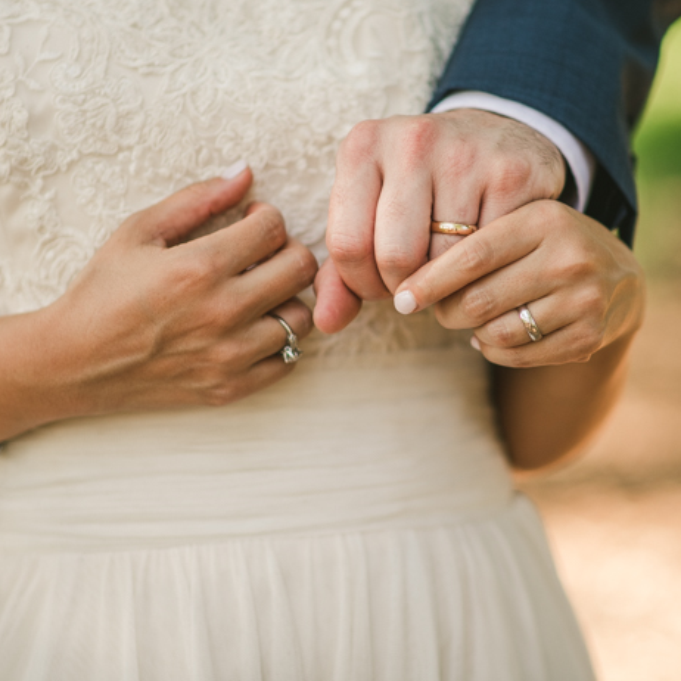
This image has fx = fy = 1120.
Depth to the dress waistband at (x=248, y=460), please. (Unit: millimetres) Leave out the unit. 540
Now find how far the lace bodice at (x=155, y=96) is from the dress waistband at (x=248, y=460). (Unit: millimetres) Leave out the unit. 180
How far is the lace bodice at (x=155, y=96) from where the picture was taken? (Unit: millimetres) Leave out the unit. 533
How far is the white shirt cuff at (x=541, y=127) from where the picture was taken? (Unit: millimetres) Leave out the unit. 536
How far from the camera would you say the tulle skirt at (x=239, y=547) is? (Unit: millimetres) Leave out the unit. 526
